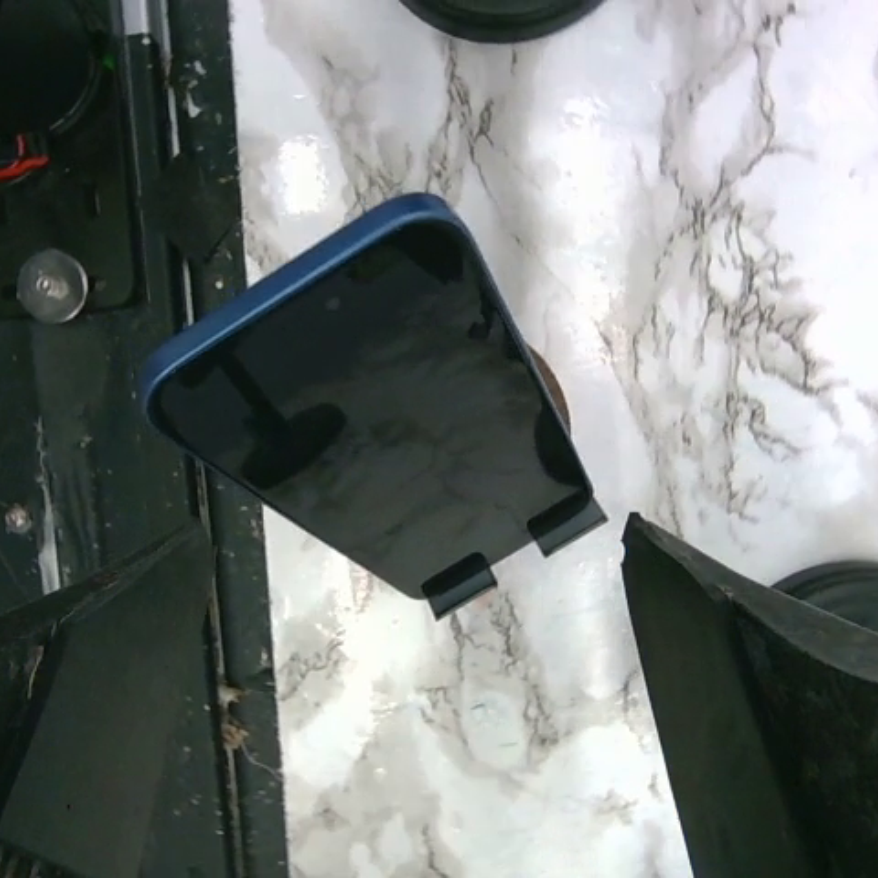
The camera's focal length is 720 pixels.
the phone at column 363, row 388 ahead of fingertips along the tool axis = 1.0 inches
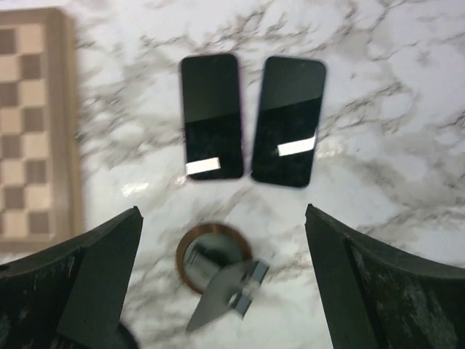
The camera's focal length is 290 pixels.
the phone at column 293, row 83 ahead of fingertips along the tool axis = 8.2 inches
